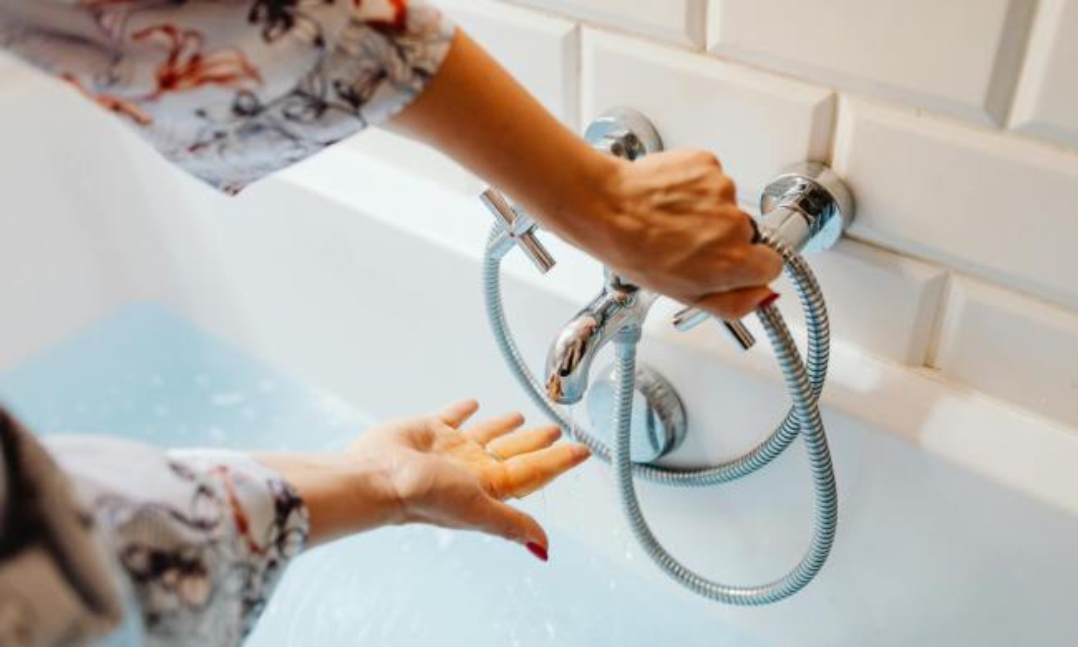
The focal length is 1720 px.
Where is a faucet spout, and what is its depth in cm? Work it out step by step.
Pixel: (592, 337)
Edges: (548, 395), (634, 286)
Size in the image = √((634 − 548)² + (395 − 286)²) = 139 px
Actual size ≈ 8.8 cm
Depth = focal length × actual size ÷ size in the image = 1720 × 8.8 ÷ 139 = 108.9 cm
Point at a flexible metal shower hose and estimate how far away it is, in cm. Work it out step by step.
Pixel: (725, 471)
Edges: (483, 289), (835, 505)
Size in the image = √((835 − 483)² + (505 − 289)²) = 413 px
Actual size ≈ 26.7 cm
Depth = focal length × actual size ÷ size in the image = 1720 × 26.7 ÷ 413 = 111.2 cm
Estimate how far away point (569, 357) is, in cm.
107.9
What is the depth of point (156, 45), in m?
0.838
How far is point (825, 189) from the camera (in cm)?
109.1
